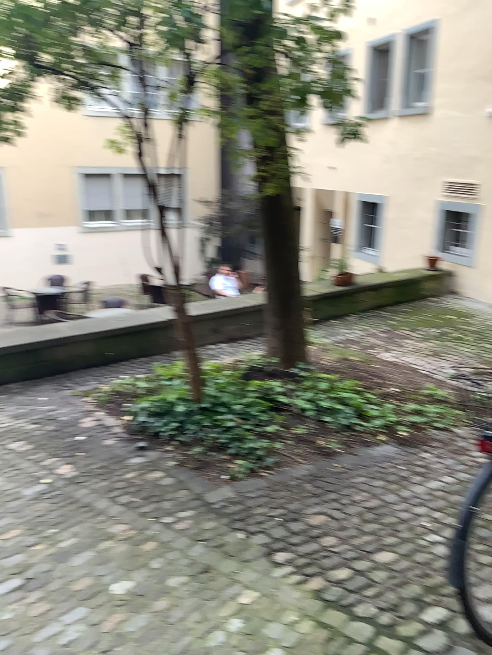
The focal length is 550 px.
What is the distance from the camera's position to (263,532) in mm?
2598

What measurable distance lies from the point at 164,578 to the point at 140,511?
0.58 metres

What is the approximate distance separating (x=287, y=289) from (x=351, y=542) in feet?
7.57

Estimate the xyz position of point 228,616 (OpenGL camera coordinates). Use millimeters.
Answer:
(-63, -1111, -2047)

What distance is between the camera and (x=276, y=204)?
3955 mm

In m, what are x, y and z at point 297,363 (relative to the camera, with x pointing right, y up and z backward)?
(0.45, -0.37, -4.70)

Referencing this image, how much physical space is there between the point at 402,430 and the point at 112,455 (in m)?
1.97

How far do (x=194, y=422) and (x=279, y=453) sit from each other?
64 cm

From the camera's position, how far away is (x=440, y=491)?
9.86ft

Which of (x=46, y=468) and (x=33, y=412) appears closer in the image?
(x=46, y=468)

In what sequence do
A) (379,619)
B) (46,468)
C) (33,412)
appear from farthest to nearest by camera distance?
(33,412)
(46,468)
(379,619)

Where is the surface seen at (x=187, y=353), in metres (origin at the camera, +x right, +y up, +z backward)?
(-0.41, -0.23, -3.89)

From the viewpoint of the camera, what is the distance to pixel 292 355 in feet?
15.4

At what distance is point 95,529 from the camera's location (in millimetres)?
2660

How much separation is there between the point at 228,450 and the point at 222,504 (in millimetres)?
634

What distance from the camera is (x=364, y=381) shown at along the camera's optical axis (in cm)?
452

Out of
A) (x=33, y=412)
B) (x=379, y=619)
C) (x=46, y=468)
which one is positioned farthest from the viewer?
(x=33, y=412)

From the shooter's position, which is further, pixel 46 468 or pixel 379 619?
pixel 46 468

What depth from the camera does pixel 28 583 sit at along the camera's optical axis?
228 cm

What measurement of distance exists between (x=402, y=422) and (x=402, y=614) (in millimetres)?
1995

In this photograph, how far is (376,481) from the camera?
311 centimetres

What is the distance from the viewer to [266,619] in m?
2.03
